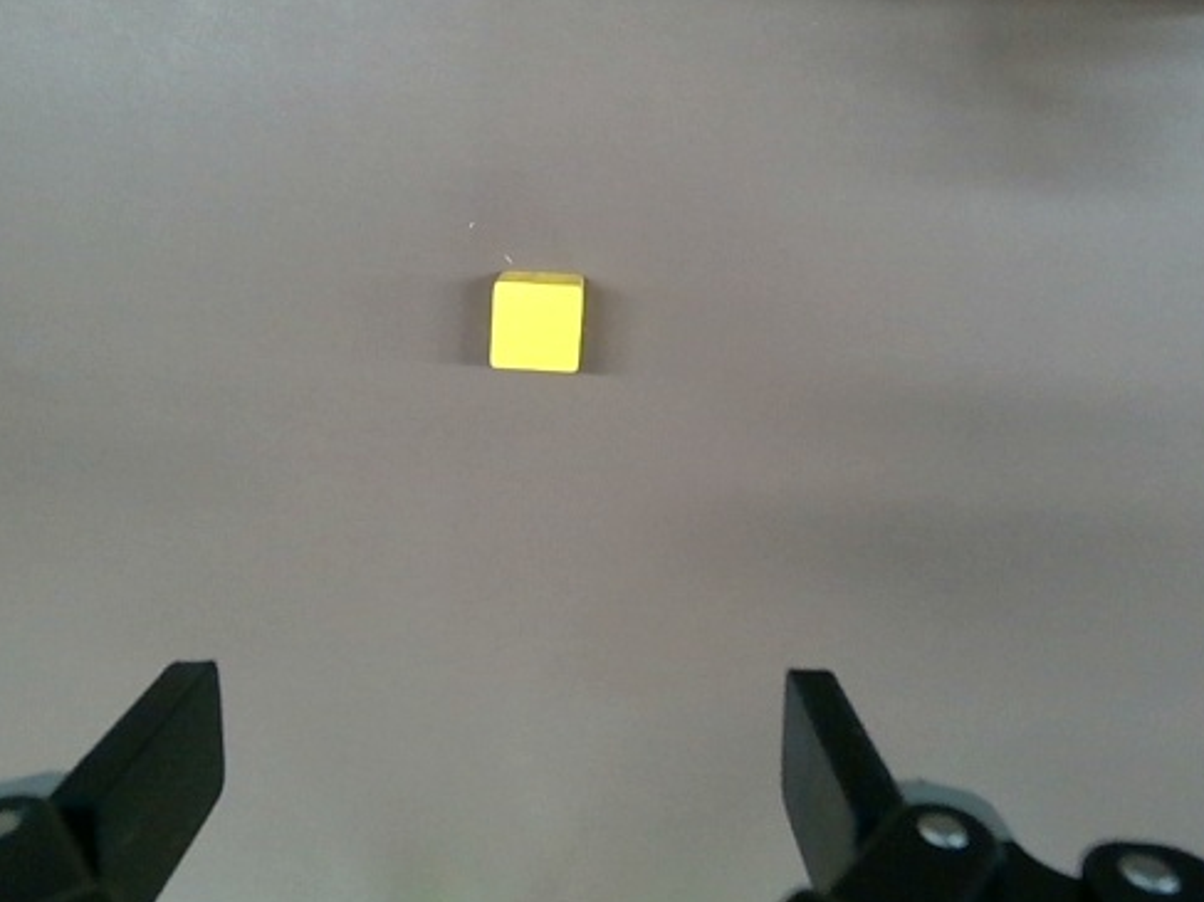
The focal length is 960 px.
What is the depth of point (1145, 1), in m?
0.537
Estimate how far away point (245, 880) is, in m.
0.674
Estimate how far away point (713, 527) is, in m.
0.609
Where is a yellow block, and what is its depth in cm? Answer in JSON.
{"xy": [537, 305], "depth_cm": 52.9}
